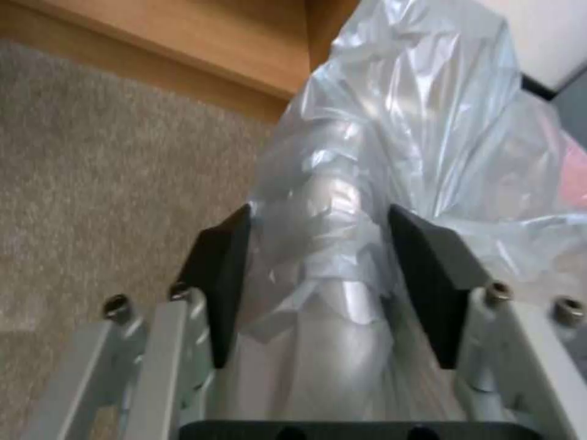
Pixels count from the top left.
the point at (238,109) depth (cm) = 43.6
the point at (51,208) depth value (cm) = 31.0
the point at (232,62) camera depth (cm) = 39.7
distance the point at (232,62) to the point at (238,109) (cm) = 5.3
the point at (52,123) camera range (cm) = 33.4
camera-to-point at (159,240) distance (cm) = 34.4
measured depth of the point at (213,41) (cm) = 39.4
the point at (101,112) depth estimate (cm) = 35.9
